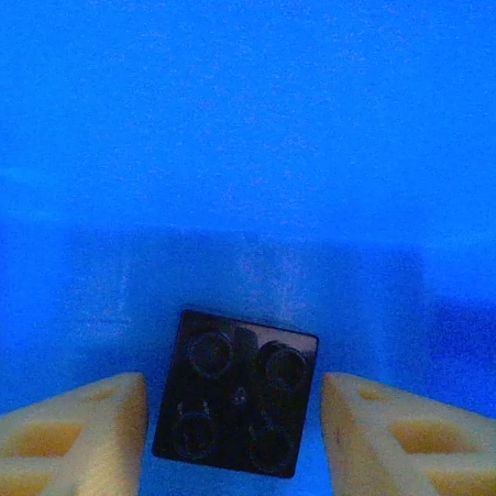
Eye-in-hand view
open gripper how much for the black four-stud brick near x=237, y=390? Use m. 0.032 m
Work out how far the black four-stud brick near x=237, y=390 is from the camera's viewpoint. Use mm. 97 mm
